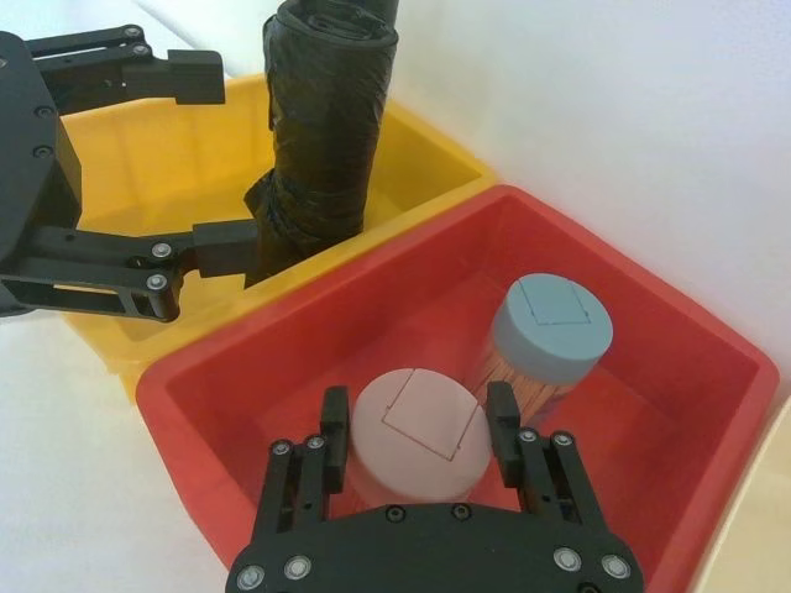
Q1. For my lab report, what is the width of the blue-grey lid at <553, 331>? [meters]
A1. My estimate is 0.045 m.

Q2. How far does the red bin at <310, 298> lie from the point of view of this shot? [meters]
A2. Roughly 0.206 m from the viewpoint.

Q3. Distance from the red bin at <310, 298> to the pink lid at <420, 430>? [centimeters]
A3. It's about 7.9 cm.

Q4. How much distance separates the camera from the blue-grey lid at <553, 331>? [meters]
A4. It's 0.203 m away.

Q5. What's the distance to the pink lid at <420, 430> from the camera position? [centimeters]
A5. Its depth is about 15.5 cm.

